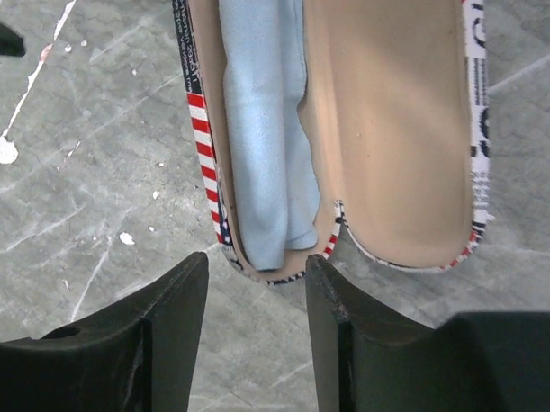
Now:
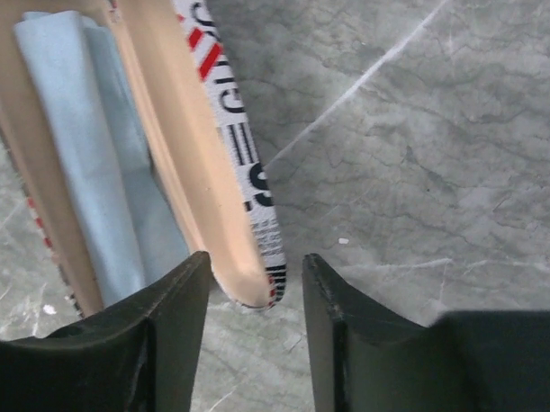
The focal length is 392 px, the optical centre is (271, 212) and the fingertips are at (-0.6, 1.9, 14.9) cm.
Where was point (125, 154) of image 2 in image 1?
[287, 76]
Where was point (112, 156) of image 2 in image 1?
[279, 75]
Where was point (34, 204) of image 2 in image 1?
[208, 104]
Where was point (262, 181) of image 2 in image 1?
[485, 128]
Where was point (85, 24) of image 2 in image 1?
out of view
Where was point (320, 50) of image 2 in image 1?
[521, 10]
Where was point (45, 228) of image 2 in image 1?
[210, 132]
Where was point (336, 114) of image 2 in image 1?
[520, 82]
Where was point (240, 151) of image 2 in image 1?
[478, 90]
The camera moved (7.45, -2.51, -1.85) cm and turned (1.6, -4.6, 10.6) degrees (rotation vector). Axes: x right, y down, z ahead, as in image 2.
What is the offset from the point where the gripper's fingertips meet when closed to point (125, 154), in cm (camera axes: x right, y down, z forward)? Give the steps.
In image 1: (287, 76)
Lens distortion: small
Corrected for the turn = (287, 76) rotated by (-1.6, 4.6, -10.6) degrees = (294, 84)
Disparity in x = 294 - 125 = 169 px
Pixels from centre = 294 - 271 = 23 px
Depth = (focal length * move right - pixels from centre * move ahead) / disparity = (392 * 7.45 - 23 * (-1.85)) / 169 = (2920.4 - (-42.55)) / 169 = 2962.95 / 169 = 17.5 cm
Right of the camera = (x - centre x) * depth / focal length = (125 - 271) * 17.5 / 392 = -6.5 cm
Down from the camera = (y - centre y) * depth / focal length = (154 - 212) * 17.5 / 392 = -2.6 cm
Offset = (right, down, depth) - fingertips = (-6.5, -2.6, 17.5) - (-0.6, 1.9, 14.9) = (-5.9, -4.5, 2.6) cm
If I closed now, would that point be between the fingertips? no
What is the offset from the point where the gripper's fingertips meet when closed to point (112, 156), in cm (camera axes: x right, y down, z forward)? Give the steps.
In image 1: (279, 75)
Lens distortion: small
Corrected for the turn = (279, 75) rotated by (-1.6, 4.6, -10.6) degrees = (286, 85)
Disparity in x = 286 - 112 = 174 px
Pixels from centre = 286 - 271 = 15 px
Depth = (focal length * move right - pixels from centre * move ahead) / disparity = (392 * 7.45 - 15 * (-1.85)) / 174 = (2920.4 - (-27.75)) / 174 = 2948.15 / 174 = 16.9 cm
Right of the camera = (x - centre x) * depth / focal length = (112 - 271) * 16.9 / 392 = -6.9 cm
Down from the camera = (y - centre y) * depth / focal length = (156 - 212) * 16.9 / 392 = -2.4 cm
Offset = (right, down, depth) - fingertips = (-6.9, -2.4, 16.9) - (-0.6, 1.9, 14.9) = (-6.3, -4.3, 2.0) cm
If I closed now, would that point be between the fingertips? no
